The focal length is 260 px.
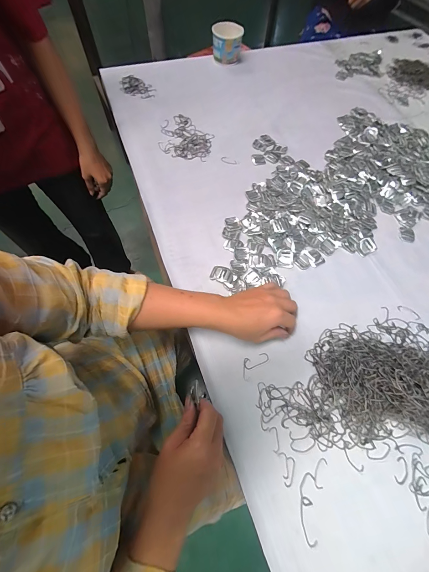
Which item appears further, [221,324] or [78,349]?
[78,349]

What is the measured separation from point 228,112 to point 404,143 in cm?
46.5

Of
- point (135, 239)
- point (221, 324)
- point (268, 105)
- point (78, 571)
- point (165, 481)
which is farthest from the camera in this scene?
point (135, 239)

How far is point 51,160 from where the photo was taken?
60.9 centimetres

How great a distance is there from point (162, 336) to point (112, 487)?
34.6cm

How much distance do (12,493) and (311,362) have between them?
37.9 cm

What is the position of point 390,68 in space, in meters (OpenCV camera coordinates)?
(0.567, -0.701, 0.791)

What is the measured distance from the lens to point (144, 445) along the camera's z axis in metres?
0.364

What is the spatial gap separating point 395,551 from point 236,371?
0.947 ft

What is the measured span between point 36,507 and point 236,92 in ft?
3.011

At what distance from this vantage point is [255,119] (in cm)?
66.3

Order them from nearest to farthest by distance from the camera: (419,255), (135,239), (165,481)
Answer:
1. (165,481)
2. (419,255)
3. (135,239)

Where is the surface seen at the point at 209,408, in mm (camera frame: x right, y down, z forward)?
(-5, 141, 307)

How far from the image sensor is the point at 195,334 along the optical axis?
434 millimetres

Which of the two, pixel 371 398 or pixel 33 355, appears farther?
pixel 371 398

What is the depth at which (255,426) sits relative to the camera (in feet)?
1.268

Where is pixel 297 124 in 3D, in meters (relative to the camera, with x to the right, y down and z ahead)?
(0.222, -0.433, 0.669)

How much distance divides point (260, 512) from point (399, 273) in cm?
46.2

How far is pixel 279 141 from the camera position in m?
0.636

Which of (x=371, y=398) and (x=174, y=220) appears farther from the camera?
(x=174, y=220)

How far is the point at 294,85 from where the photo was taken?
29.19 inches

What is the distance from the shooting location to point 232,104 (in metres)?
0.706

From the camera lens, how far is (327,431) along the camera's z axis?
0.385 m
